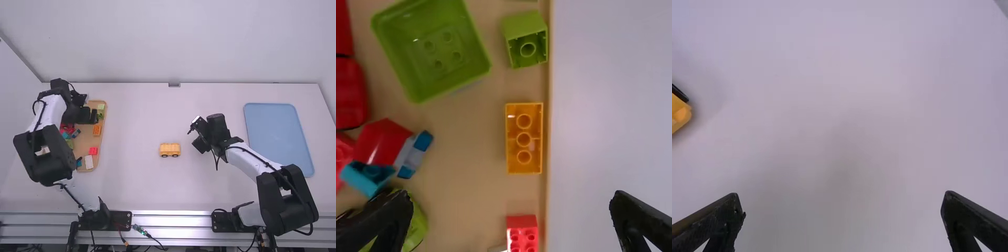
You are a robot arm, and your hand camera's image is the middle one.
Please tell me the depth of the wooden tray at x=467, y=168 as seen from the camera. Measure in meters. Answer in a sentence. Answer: The wooden tray at x=467, y=168 appears at a camera distance of 0.207 m.
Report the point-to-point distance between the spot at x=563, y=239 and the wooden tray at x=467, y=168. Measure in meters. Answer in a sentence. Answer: distance from the spot at x=563, y=239 to the wooden tray at x=467, y=168 is roughly 0.139 m
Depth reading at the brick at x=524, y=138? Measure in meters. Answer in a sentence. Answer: From the viewpoint of this photo, the brick at x=524, y=138 is 0.179 m away.
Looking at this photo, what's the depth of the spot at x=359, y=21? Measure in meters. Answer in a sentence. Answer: In camera coordinates, the spot at x=359, y=21 has a depth of 0.173 m.
